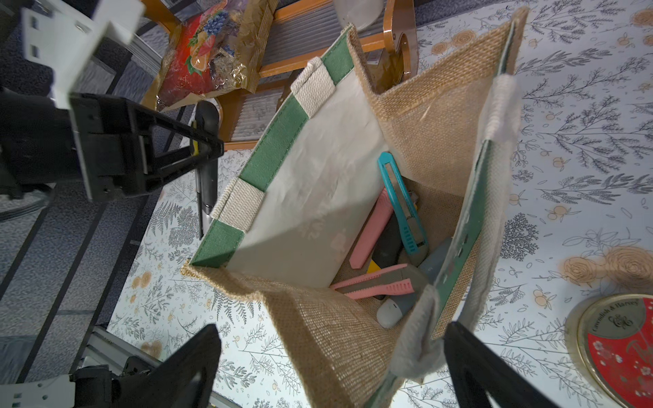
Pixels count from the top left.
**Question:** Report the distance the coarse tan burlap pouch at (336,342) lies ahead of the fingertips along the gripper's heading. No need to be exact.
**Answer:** 4 centimetres

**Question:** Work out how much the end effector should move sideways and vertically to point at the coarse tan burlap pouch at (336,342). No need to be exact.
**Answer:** 0 centimetres to the right, 6 centimetres down

